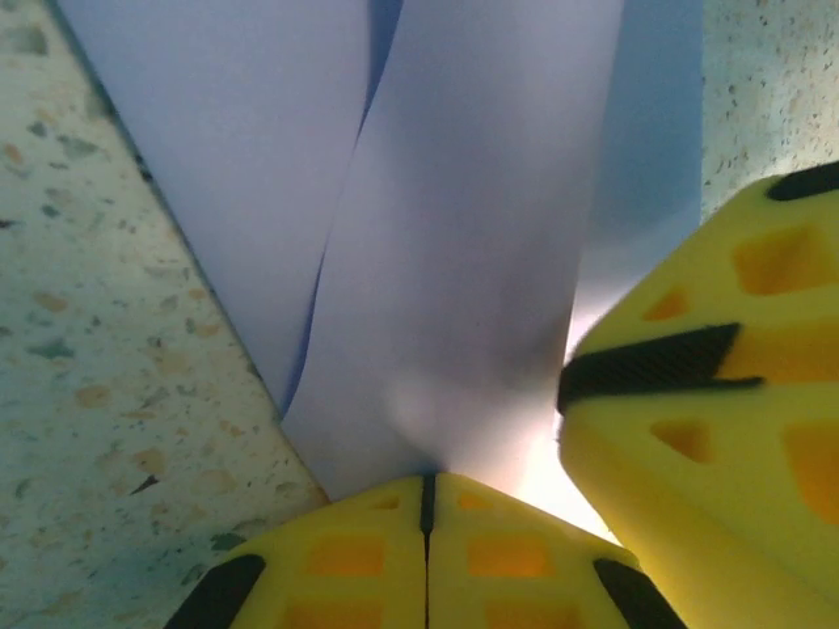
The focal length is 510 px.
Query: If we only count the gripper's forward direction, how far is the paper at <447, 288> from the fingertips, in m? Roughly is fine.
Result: 0.01 m
